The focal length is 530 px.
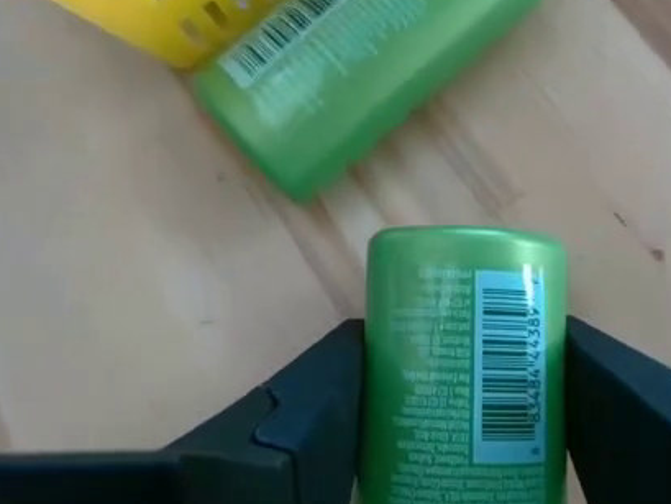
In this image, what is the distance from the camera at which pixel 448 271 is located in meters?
0.08

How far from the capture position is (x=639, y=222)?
4.37 inches

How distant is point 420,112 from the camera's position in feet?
0.42

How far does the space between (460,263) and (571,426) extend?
0.04 metres

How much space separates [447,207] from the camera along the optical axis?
0.12 m

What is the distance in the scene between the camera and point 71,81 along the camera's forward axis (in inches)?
6.17

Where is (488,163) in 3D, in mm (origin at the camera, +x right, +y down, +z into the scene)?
(37, -21, 123)

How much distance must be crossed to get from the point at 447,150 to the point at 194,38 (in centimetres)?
6.6

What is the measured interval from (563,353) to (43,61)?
6.21 inches

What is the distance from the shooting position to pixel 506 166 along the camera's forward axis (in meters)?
0.12

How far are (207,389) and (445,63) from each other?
0.301 ft

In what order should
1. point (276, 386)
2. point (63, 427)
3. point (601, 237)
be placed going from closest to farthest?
point (276, 386) → point (601, 237) → point (63, 427)

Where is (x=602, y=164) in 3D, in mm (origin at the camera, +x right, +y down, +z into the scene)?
(62, -20, 116)

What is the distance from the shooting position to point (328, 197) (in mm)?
131

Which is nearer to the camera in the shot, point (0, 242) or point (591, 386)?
point (591, 386)

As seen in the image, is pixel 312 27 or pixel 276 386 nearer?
pixel 276 386

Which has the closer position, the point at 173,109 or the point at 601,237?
the point at 601,237

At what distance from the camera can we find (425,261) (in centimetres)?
8.4

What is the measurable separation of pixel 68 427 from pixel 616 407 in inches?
4.83

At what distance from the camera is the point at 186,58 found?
137 mm

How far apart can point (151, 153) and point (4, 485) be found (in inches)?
4.68

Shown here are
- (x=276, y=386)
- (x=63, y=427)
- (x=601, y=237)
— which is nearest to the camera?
(x=276, y=386)

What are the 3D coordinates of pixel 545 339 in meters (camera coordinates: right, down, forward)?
(0.034, 0.014, 0.082)
